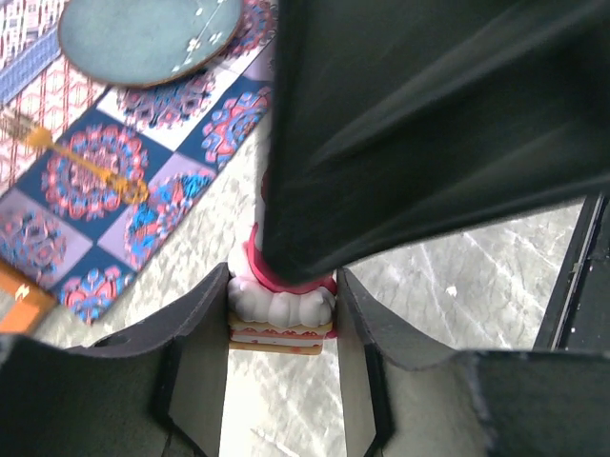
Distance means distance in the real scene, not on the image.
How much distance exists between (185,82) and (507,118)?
414mm

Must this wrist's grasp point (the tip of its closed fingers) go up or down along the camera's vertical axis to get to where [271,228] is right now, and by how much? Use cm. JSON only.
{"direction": "up", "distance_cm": 1.8}

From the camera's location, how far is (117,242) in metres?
0.34

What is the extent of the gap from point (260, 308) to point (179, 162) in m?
0.29

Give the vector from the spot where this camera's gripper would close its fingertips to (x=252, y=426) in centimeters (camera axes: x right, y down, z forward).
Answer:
(-3.3, 13.1, 13.3)

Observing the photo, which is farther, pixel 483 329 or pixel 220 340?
pixel 483 329

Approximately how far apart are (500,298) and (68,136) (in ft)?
1.48

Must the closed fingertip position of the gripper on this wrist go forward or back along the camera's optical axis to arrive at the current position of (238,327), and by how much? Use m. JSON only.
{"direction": "back", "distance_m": 0.021}

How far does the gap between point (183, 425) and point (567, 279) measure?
0.34m

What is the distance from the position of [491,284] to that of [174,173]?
0.31 m

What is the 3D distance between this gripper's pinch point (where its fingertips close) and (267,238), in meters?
0.06

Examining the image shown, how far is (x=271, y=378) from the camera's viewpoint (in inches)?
11.59

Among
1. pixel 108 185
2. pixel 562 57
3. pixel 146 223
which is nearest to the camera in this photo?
pixel 562 57

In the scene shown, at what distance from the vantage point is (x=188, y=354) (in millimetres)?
82

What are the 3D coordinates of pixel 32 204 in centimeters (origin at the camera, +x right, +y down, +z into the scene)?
(-26.6, -2.6, 36.3)

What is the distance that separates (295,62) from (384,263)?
0.27 m

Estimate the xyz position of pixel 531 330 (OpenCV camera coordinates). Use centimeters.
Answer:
(18.3, 8.1, 29.8)

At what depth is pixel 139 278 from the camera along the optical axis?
33.0 cm

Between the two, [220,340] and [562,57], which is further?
[220,340]

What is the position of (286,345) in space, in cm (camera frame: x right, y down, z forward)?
(-0.6, 4.2, 13.6)

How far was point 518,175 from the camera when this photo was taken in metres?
0.06

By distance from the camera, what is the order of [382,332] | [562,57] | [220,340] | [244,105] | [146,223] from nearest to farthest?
1. [562,57]
2. [382,332]
3. [220,340]
4. [146,223]
5. [244,105]

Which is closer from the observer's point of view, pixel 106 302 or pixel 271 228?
pixel 271 228

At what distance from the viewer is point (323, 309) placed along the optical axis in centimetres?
12.4

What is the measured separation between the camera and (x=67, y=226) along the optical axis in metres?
0.35

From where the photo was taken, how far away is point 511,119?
6.1 cm

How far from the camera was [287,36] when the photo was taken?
61 millimetres
